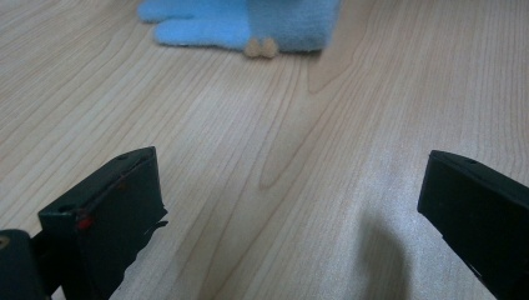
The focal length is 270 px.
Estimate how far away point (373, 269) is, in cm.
9.7
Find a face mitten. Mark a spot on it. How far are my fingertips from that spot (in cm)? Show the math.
Where the fingertips would meet: pixel (289, 165), depth ≈ 11.2 cm
Face mitten: pixel (261, 28), depth ≈ 14.6 cm
Forward = object depth - fingertip depth = 14.6 - 11.2 = 3.4 cm
Right of the fingertips ≈ -1.2 cm
Down from the fingertips ≈ -7.2 cm
Straight-line distance = √(forward² + right² + down²) = √(3.4² + (-1.2)² + (-7.2)²) = 8.1 cm
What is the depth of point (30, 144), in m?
0.129
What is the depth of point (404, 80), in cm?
14.4
